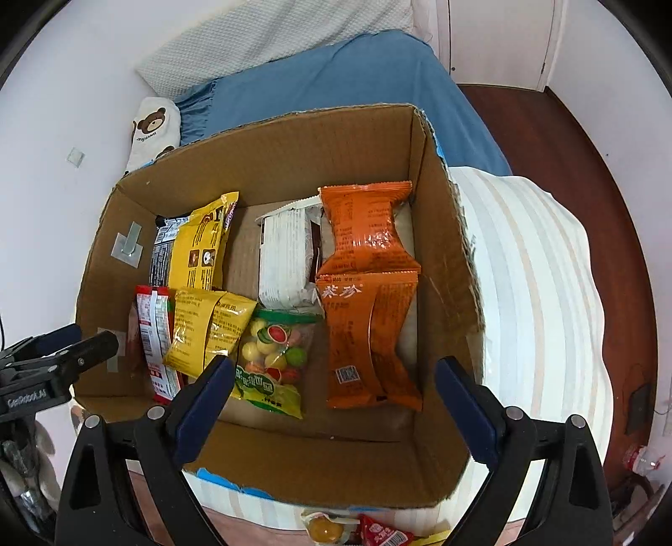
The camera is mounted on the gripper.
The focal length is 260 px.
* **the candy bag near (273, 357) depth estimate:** 7 in
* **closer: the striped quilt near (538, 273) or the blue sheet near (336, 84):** The striped quilt
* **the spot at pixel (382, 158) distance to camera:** 8 in
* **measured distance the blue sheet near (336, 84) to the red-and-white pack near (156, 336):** 36 in
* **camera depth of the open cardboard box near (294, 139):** 7 in
